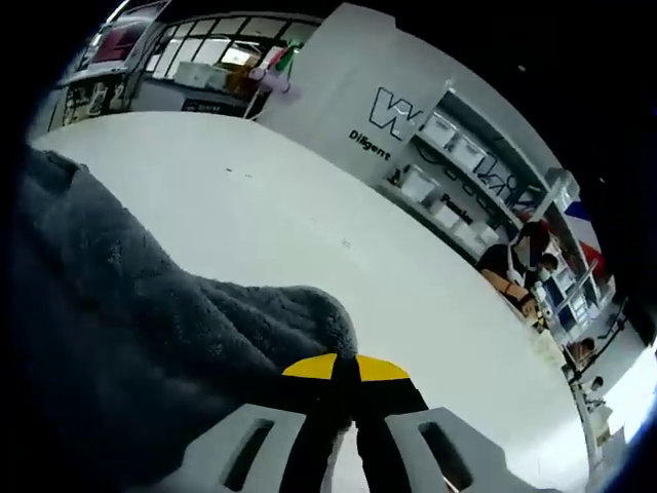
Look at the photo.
distance camera the spot at pixel column 473, row 199
Give it in feet.

Its depth is about 7 feet.

What is the distance between the camera and the spot at pixel column 332, row 107, in feet?

Close to 7 feet.

How far back from the spot at pixel column 447, row 302 is the spot at pixel column 503, row 241 along the optical axis, in feet?

6 feet farther.

